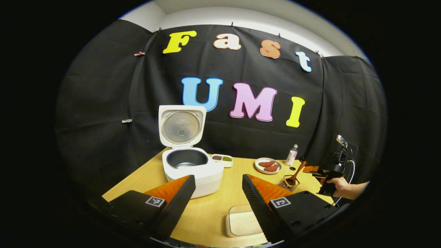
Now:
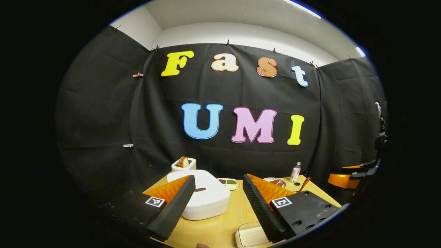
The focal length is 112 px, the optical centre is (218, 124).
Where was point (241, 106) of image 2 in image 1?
[241, 82]
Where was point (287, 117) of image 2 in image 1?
[287, 98]
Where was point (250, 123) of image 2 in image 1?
[249, 99]
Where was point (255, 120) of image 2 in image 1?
[255, 97]
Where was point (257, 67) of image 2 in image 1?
[261, 47]
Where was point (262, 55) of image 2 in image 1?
[266, 37]
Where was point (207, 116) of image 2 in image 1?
[206, 90]
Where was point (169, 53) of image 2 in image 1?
[172, 33]
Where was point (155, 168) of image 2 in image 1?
[152, 144]
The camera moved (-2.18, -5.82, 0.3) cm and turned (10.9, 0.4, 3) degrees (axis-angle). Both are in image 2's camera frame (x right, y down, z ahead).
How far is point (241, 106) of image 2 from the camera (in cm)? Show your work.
Match in image 1: (241, 82)
Lens distortion: too large to triangulate
Depth by eye ≈ 86.4 cm
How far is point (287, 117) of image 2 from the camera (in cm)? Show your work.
Match in image 1: (287, 98)
Lens distortion: too large to triangulate
Depth by eye ≈ 82.1 cm
